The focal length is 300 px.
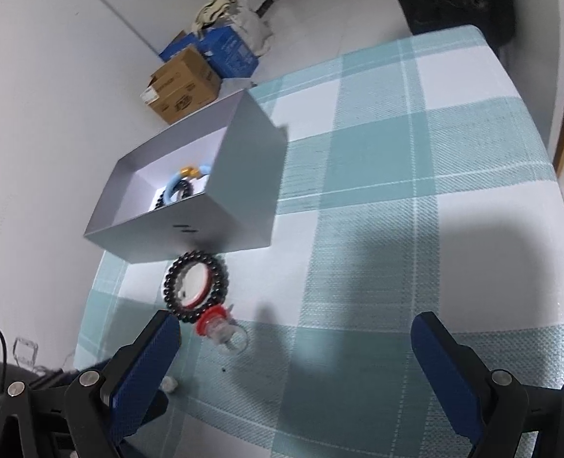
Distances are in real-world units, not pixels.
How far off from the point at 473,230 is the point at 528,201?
1.41 inches

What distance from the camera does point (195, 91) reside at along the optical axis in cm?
105.8

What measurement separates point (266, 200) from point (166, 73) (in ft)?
3.50

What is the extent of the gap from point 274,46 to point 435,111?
1.54 metres

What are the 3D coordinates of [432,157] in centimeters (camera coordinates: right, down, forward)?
(8.9, -4.3, 15.9)

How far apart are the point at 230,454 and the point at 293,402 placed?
5.4 cm

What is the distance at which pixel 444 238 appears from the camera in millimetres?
135

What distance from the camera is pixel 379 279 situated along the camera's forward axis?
145 millimetres

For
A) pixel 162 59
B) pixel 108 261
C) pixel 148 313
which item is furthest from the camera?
pixel 162 59

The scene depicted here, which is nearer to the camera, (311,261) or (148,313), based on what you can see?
(311,261)

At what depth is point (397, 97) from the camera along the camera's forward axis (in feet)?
0.65

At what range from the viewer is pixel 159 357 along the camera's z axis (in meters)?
0.09

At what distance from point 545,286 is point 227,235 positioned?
0.598 feet

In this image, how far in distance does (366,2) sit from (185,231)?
167.0cm

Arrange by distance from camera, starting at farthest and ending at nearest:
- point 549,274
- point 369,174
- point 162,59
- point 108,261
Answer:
point 162,59 > point 108,261 > point 369,174 > point 549,274

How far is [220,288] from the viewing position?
0.19m

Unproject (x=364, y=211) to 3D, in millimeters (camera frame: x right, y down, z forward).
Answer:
(48, -10, 170)

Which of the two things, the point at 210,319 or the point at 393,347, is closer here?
the point at 393,347

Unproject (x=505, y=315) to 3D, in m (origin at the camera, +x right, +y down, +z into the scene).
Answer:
(0.098, 0.038, 0.101)

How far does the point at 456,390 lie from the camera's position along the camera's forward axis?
64 mm

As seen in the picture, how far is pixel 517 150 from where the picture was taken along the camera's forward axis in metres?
0.13

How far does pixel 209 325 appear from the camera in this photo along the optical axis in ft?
0.56

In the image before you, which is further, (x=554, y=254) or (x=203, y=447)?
(x=203, y=447)
